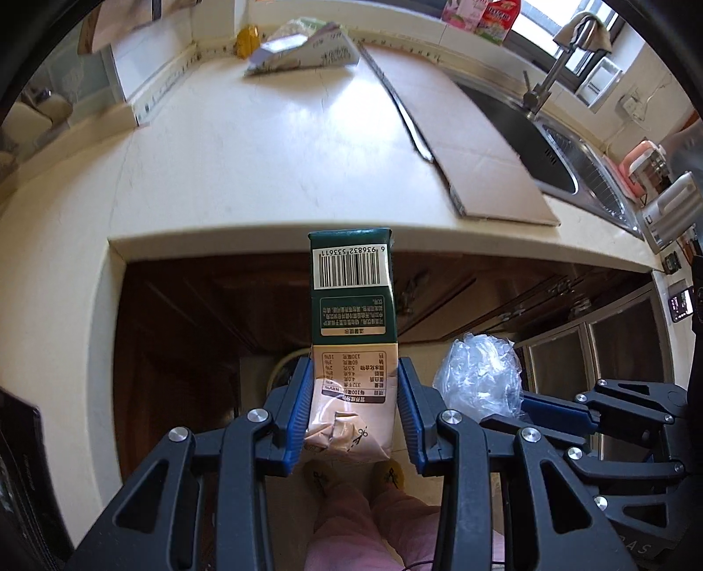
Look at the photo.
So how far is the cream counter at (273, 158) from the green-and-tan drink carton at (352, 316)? 183 mm
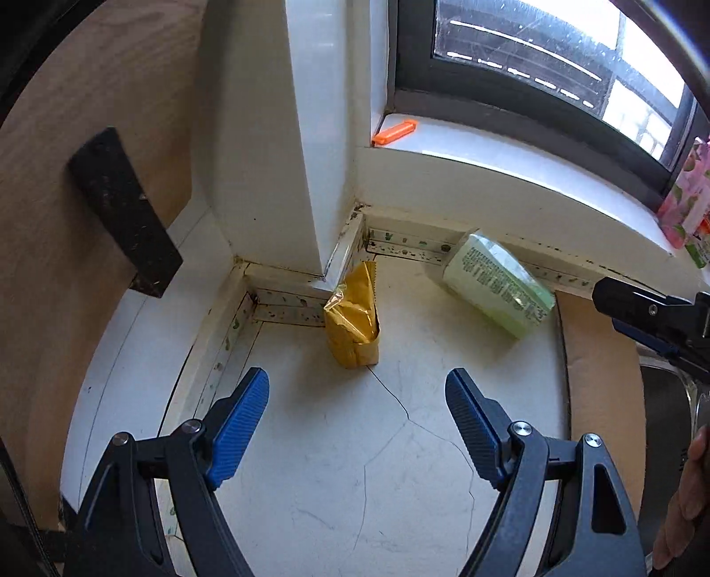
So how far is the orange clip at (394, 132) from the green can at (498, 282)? 172 mm
